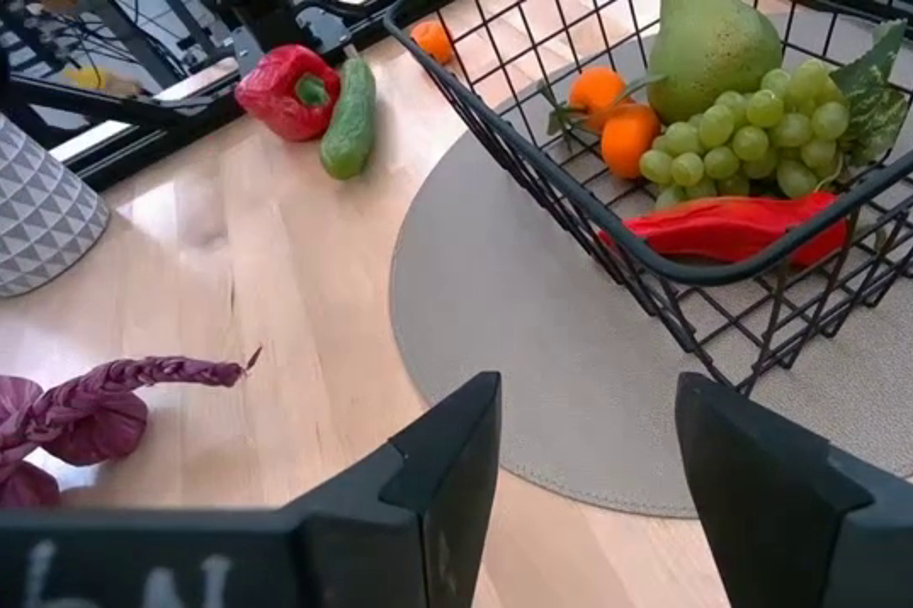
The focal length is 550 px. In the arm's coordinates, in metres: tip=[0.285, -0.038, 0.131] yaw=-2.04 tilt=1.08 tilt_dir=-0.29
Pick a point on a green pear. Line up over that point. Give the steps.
Green pear: pixel (711, 50)
Spot straight below the gripper: (679, 575)
Offset right in the image ~ 0.064 m
Offset up in the image ~ 0.247 m
Image right, in the arm's axes = (cos(yaw), sin(yaw)) = (cos(-2.04), sin(-2.04)) = (-0.452, -0.892)
Image up, in the arm's axes = (-sin(yaw), cos(yaw)) = (0.892, -0.452)
Move = offset right * image right + offset up * image up = 0.064 * (-0.452, -0.892) + 0.247 * (0.892, -0.452) = (0.191, -0.169) m
Goal = tip + move = (0.285, -0.038) + (0.191, -0.169) = (0.476, -0.207) m
Distance to move = sqrt(0.191**2 + (-0.169)**2) = 0.255 m
Lined up already (within 0.02 m)? 0.255 >= 0.02, so no
